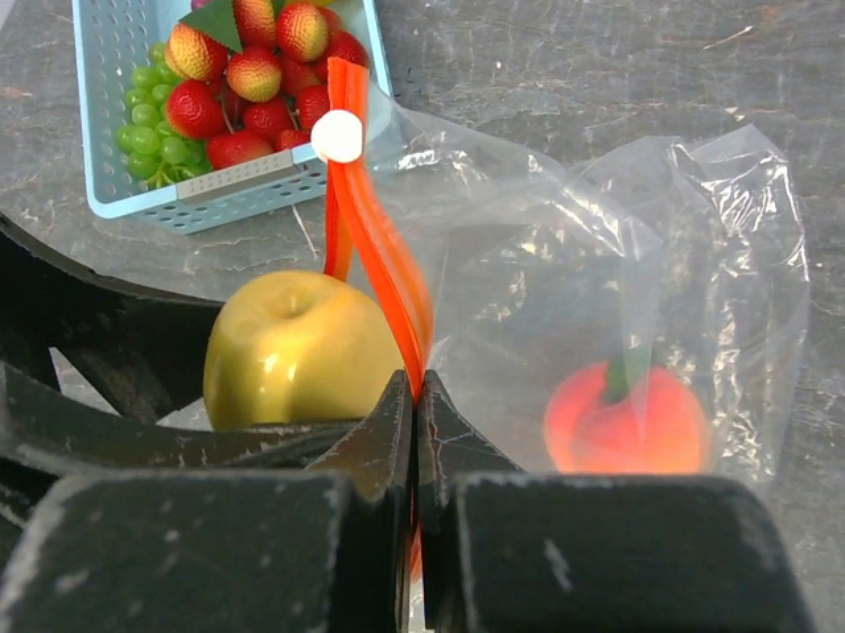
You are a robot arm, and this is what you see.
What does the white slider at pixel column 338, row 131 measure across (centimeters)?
1.5
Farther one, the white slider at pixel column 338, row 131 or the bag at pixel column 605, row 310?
bag
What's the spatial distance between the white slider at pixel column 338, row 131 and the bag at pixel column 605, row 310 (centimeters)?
23.0
